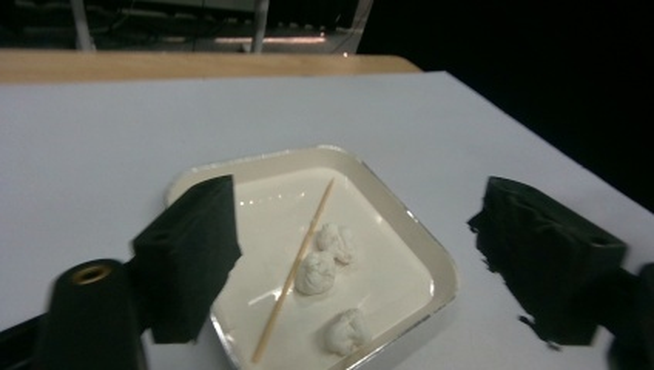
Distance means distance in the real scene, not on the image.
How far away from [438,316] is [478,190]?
160 mm

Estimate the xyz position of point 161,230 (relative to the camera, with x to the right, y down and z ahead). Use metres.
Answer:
(-0.033, 0.009, 0.067)

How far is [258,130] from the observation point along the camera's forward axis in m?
0.30

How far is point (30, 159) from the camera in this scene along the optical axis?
0.695 feet

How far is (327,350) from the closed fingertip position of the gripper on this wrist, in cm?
9.8

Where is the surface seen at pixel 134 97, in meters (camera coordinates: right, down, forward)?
(-0.165, -0.075, 0.286)

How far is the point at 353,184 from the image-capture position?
0.27m

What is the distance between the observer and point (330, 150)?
27.7cm

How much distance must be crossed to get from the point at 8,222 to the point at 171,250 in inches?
7.23

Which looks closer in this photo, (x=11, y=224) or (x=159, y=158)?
(x=11, y=224)

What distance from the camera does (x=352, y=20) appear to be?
245.3 centimetres

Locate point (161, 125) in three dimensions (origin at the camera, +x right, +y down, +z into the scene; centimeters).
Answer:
(-13.4, -4.8, 26.9)

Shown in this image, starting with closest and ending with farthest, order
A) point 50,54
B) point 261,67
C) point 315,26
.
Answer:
point 50,54 → point 261,67 → point 315,26

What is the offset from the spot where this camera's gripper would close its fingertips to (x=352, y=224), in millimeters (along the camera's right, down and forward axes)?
(9, 21, 131)

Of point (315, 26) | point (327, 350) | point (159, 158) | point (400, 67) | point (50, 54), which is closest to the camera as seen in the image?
point (327, 350)

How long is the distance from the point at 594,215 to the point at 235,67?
440 millimetres

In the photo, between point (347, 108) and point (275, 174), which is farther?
point (347, 108)

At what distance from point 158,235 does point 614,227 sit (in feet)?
1.43

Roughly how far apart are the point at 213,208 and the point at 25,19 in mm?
1959

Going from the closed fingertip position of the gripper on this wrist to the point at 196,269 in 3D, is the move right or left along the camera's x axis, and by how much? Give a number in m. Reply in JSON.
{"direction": "left", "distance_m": 0.038}

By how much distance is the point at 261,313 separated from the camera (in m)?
0.18

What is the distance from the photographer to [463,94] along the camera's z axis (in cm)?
50.1

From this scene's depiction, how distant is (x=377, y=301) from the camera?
7.97 inches

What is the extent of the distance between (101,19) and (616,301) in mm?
2096

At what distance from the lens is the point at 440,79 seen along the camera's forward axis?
522 millimetres

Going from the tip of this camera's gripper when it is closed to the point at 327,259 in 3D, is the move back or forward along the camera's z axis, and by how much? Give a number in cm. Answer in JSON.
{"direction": "forward", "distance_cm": 8.5}

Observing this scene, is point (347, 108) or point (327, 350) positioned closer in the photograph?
point (327, 350)
